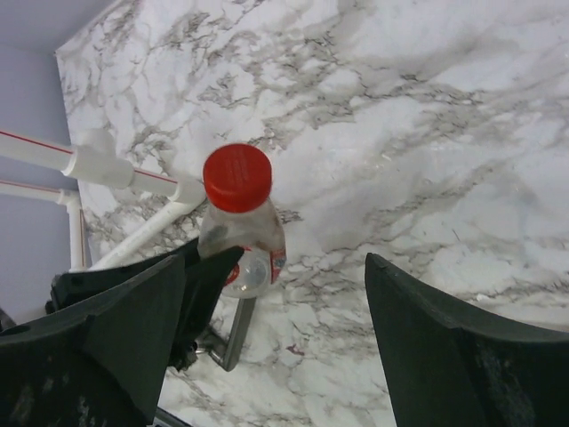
[request] What's the actual width across the red cap (cm)?
[reply] 3.8cm
[request] From this vantage point, how far off is the bottle (cm)?
[reply] 21.4cm
